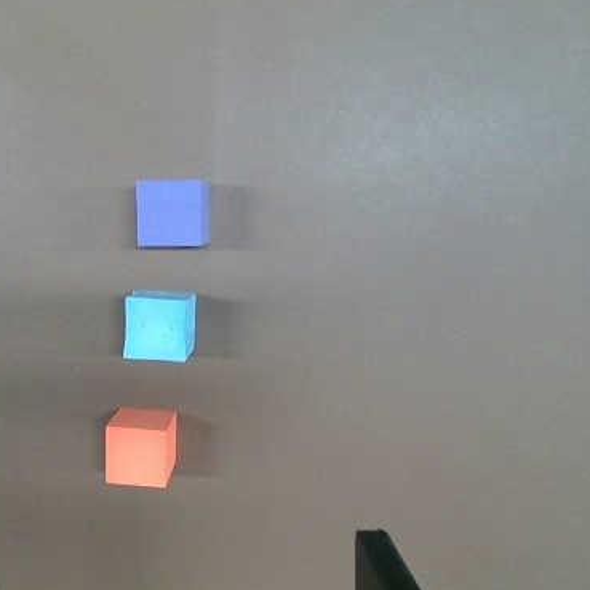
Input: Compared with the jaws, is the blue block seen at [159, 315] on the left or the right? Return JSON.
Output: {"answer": "left"}
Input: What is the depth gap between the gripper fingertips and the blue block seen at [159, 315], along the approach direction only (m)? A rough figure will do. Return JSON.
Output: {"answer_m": 0.43}
